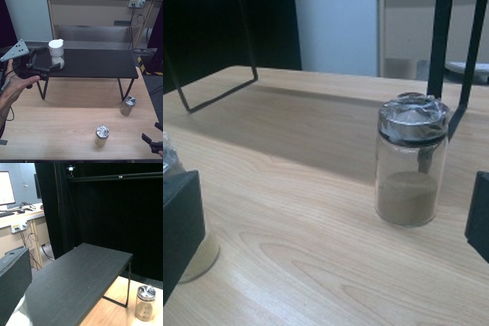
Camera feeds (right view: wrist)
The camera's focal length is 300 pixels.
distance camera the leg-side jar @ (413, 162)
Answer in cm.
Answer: 26.4
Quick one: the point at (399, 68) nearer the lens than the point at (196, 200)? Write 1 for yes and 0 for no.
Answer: 0
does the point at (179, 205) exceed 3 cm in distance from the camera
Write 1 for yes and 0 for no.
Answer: 1
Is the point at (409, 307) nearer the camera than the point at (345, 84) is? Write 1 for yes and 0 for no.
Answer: 1
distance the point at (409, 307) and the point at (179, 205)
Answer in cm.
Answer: 22.4
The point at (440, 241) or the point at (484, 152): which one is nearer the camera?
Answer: point at (440, 241)
